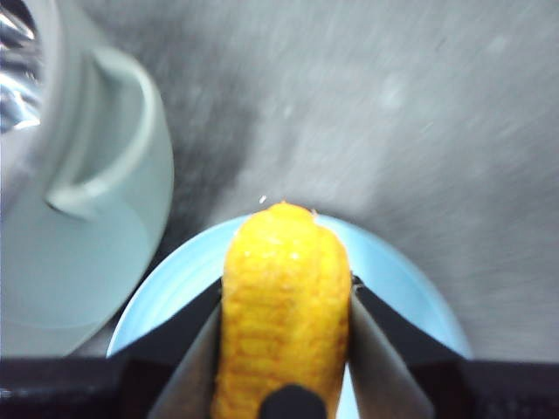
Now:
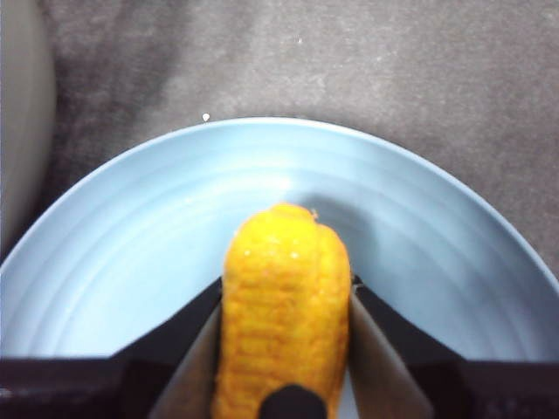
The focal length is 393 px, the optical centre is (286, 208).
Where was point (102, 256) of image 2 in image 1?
[198, 280]
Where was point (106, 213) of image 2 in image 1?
[204, 256]
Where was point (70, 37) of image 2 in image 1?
[174, 133]
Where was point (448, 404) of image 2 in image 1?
on the gripper
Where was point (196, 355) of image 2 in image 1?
on the gripper
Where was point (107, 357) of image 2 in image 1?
on the gripper
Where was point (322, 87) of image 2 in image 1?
[335, 190]
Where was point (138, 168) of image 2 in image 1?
[227, 232]
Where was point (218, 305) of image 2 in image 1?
on the gripper
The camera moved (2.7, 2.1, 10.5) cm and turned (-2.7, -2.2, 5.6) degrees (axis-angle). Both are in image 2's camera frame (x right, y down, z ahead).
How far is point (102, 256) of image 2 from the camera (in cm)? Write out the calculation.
Same point in image 1: (198, 280)
Lens distortion: small
Corrected for the turn = (198, 280) rotated by (2.7, 2.2, -5.6) degrees = (221, 268)
Parallax in x = 221 - 102 = 119 px
Pixels from centre = 221 - 286 = -65 px
Depth = (focal length * move right - pixels from centre * move ahead) / parallax = (393 * 2.7 - (-65) * 10.5) / 119 = (1061.1 - (-682.5)) / 119 = 1743.6 / 119 = 14.7 cm
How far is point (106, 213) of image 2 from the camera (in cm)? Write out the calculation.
Same point in image 1: (204, 256)
Lens distortion: small
Corrected for the turn = (204, 256) rotated by (2.7, 2.2, -5.6) degrees = (224, 244)
Parallax in x = 224 - 106 = 118 px
Pixels from centre = 224 - 286 = -62 px
Depth = (focal length * move right - pixels from centre * move ahead) / parallax = (393 * 2.7 - (-62) * 10.5) / 118 = (1061.1 - (-651)) / 118 = 1712.1 / 118 = 14.5 cm
